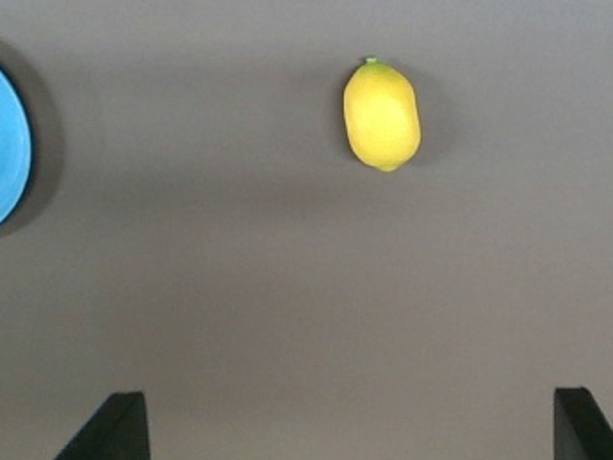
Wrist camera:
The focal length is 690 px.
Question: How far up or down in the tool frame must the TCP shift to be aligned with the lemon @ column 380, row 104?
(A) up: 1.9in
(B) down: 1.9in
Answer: A

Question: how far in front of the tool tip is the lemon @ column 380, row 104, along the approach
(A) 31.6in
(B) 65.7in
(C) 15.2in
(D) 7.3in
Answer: C

